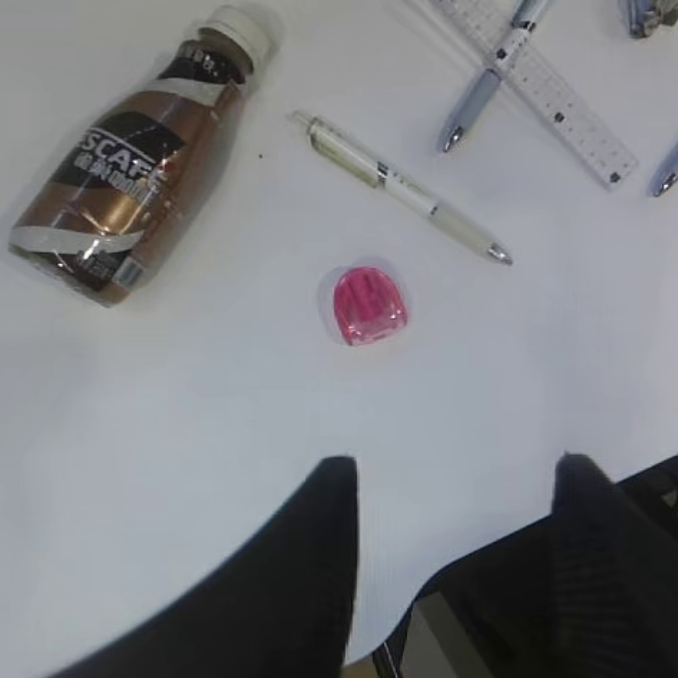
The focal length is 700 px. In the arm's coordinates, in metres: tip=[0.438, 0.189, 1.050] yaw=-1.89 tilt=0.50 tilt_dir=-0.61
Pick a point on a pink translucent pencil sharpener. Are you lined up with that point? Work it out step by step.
Pink translucent pencil sharpener: pixel (371, 311)
Spot straight below the gripper: (371, 429)
Gap right in the image ≈ -0.002 m
Gap up in the image ≈ 0.065 m
Image right, in the arm's axes = (cos(yaw), sin(yaw)) = (cos(-1.89), sin(-1.89)) = (-0.314, -0.949)
Image up, in the arm's axes = (-sin(yaw), cos(yaw)) = (0.949, -0.314)
Move = gap right × image right + gap up × image up = -0.002 × (-0.314, -0.949) + 0.065 × (0.949, -0.314) = (0.062, -0.019) m
Target = tip + move = (0.438, 0.189) + (0.062, -0.019) = (0.500, 0.170) m
Length of the move = √(0.062² + (-0.019)²) = 0.065 m
Lined up (within 0.02 m)? 0.065 ≥ 0.02, so no
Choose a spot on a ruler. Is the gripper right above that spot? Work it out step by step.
Ruler: pixel (568, 115)
Spot straight below the gripper: (371, 429)
Gap right in the image ≈ 0.114 m
Gap up in the image ≈ 0.188 m
Image right, in the arm's axes = (cos(yaw), sin(yaw)) = (cos(-1.89), sin(-1.89)) = (-0.314, -0.949)
Image up, in the arm's axes = (-sin(yaw), cos(yaw)) = (0.949, -0.314)
Move = gap right × image right + gap up × image up = 0.114 × (-0.314, -0.949) + 0.188 × (0.949, -0.314) = (0.143, -0.167) m
Target = tip + move = (0.438, 0.189) + (0.143, -0.167) = (0.581, 0.022) m
Length of the move = √(0.143² + (-0.167)²) = 0.220 m
Lined up (within 0.02 m)? 0.220 ≥ 0.02, so no
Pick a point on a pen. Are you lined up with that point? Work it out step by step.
Pen: pixel (330, 142)
Spot straight below the gripper: (371, 429)
Gap right in the image ≈ -0.028 m
Gap up in the image ≈ 0.160 m
Image right, in the arm's axes = (cos(yaw), sin(yaw)) = (cos(-1.89), sin(-1.89)) = (-0.314, -0.949)
Image up, in the arm's axes = (-sin(yaw), cos(yaw)) = (0.949, -0.314)
Move = gap right × image right + gap up × image up = -0.028 × (-0.314, -0.949) + 0.160 × (0.949, -0.314) = (0.161, -0.024) m
Target = tip + move = (0.438, 0.189) + (0.161, -0.024) = (0.599, 0.165) m
Length of the move = √(0.161² + (-0.024)²) = 0.163 m
Lined up (within 0.02 m)? 0.163 ≥ 0.02, so no
